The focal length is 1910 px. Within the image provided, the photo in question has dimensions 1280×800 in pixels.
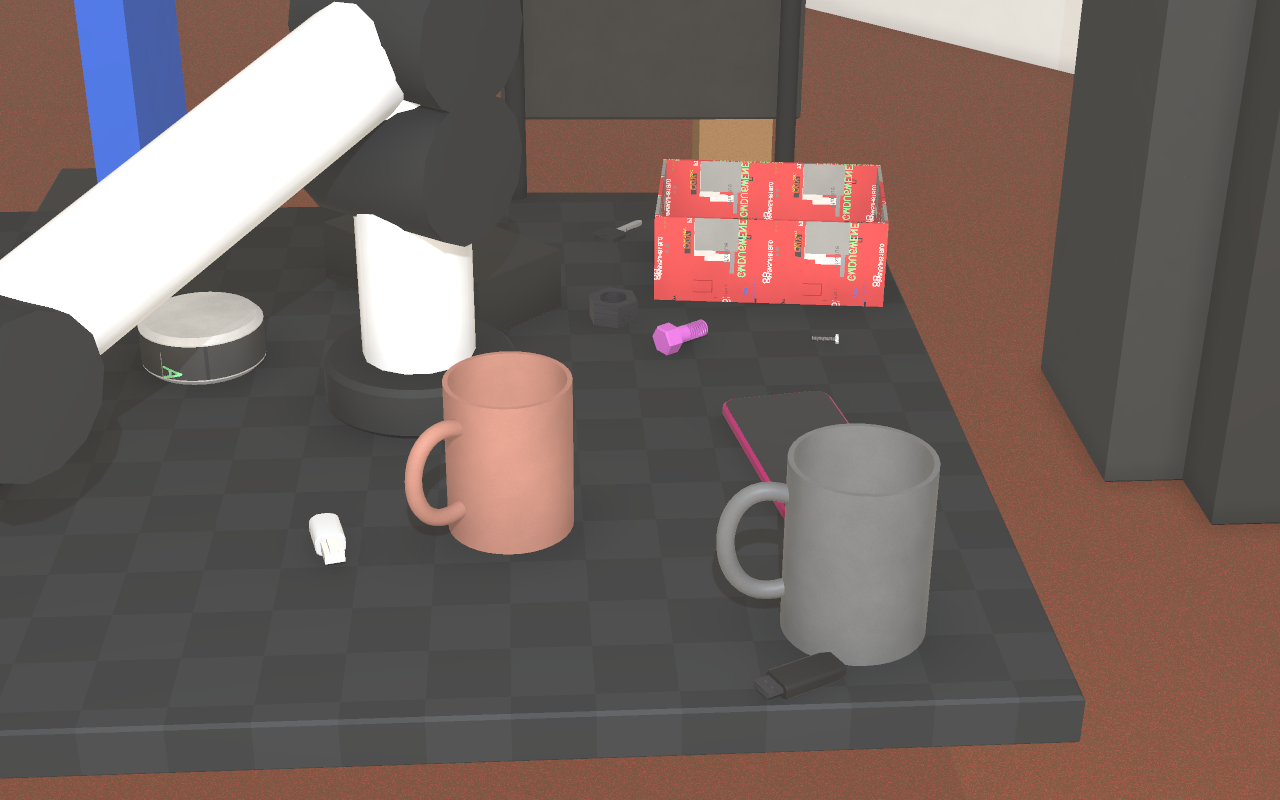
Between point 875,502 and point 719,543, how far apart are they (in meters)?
0.09

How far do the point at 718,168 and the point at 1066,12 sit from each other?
3.47 meters

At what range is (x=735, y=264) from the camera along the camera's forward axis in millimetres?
1414

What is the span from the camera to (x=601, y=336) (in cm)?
137.3

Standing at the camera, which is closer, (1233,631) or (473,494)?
(473,494)

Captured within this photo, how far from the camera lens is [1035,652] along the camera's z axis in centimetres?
102.3

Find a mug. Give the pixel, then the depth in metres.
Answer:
(502, 453), 1.078 metres

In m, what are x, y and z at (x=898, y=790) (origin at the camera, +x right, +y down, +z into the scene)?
(0.307, 0.464, 2.275)

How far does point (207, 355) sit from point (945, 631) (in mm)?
542

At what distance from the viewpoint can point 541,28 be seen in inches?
103.26

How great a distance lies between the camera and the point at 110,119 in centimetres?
255.2

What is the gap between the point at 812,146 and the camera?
14.090ft

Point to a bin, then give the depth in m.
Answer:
(770, 245), 1.405 m

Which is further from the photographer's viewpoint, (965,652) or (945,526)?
(945,526)

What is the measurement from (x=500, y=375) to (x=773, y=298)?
347 mm

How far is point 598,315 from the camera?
4.542ft

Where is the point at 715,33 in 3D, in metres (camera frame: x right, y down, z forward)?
(0.104, -0.504, 2.632)

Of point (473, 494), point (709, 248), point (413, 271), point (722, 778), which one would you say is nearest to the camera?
point (473, 494)

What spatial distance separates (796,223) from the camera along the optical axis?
4.580 ft
